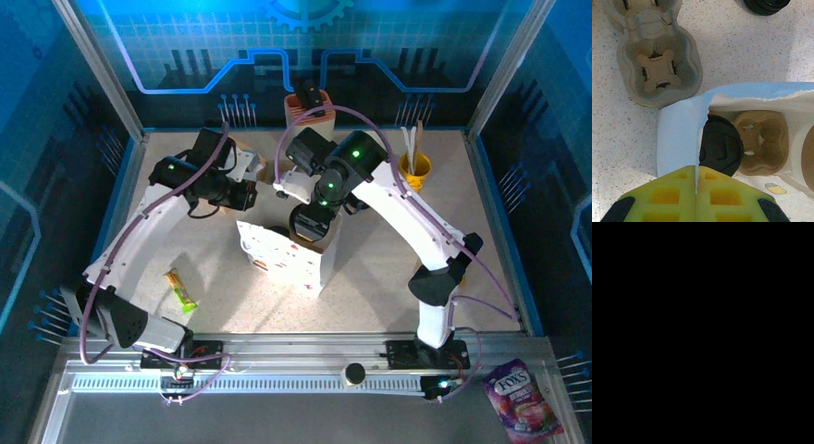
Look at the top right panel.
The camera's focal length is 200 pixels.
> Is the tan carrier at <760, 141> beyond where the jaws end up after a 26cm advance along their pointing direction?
No
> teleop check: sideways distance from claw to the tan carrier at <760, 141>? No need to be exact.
Maybe 10cm to the right.
